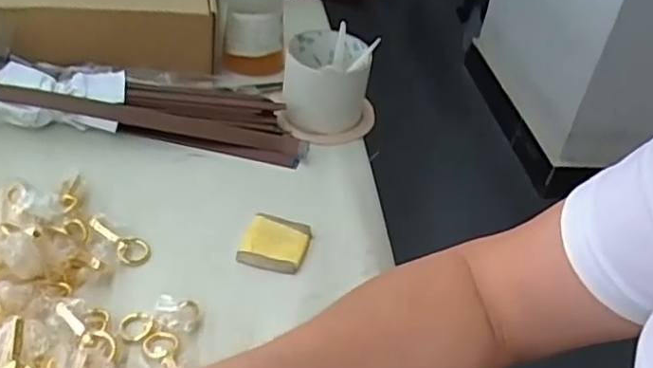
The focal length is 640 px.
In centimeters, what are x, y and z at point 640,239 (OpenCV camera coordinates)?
(14.5, 2.6, 29.6)

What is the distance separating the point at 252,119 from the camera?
584mm

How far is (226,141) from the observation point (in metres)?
0.57

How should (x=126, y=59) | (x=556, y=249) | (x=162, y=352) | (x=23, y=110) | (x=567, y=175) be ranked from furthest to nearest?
(x=567, y=175)
(x=126, y=59)
(x=23, y=110)
(x=162, y=352)
(x=556, y=249)

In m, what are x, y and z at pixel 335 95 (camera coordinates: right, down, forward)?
(0.009, -0.088, 0.631)

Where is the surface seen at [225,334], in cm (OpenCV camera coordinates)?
(-8.2, 12.1, 51.7)

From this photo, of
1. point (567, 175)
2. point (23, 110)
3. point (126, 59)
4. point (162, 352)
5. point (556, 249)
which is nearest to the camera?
point (556, 249)

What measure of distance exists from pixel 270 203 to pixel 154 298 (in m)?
0.13

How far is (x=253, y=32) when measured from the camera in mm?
656

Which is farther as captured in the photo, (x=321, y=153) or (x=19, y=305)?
(x=321, y=153)

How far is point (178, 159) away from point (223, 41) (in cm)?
15.4

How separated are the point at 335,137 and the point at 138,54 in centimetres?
20.5

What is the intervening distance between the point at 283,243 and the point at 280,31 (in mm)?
274

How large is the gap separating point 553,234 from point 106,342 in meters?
0.27

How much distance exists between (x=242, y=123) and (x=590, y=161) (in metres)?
1.65

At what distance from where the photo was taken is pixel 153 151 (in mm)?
571

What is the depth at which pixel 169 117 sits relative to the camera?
564mm

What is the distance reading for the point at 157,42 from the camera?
59.0 centimetres

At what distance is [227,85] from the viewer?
25.11 inches

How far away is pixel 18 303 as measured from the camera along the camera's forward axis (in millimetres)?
375

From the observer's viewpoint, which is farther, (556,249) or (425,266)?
(425,266)

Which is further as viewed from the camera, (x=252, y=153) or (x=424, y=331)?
(x=252, y=153)

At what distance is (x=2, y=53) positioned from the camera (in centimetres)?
56.8
